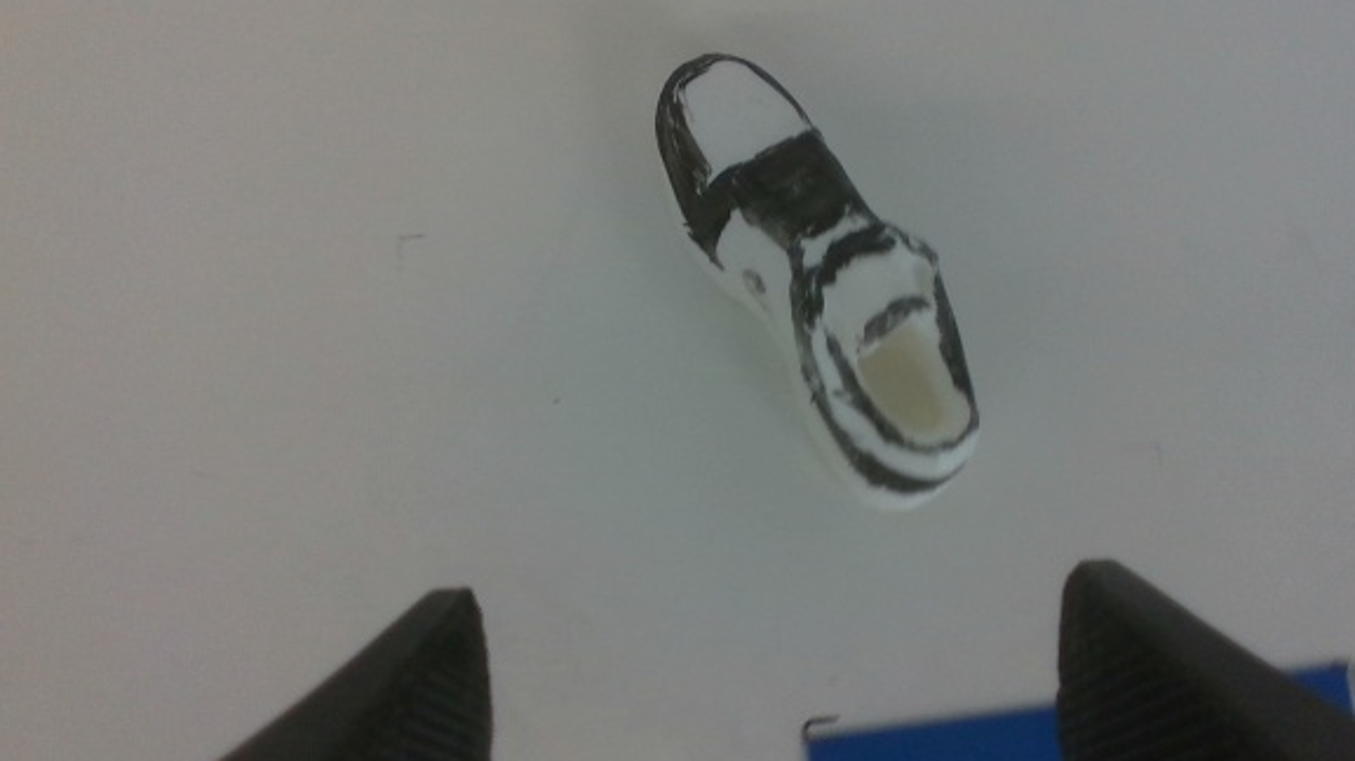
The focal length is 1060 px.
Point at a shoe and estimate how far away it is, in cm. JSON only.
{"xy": [820, 285], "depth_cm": 30.8}
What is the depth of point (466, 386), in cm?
35.3
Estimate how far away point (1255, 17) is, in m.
0.424
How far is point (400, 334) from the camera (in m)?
0.353
